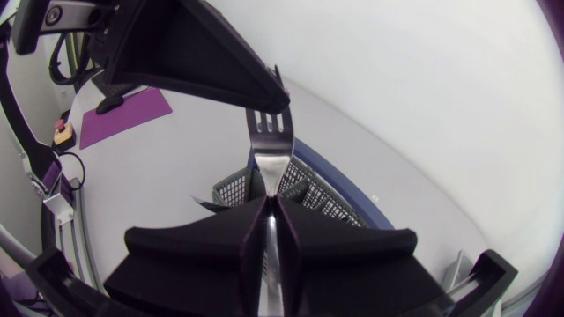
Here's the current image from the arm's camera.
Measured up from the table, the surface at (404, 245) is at twelve inches.
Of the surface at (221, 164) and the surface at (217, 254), the surface at (221, 164) is lower.
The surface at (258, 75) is thirteen inches above the table.
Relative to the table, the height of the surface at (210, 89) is twelve inches.
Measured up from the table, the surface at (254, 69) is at thirteen inches.
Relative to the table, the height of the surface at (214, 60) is thirteen inches.
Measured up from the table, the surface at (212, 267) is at twelve inches.
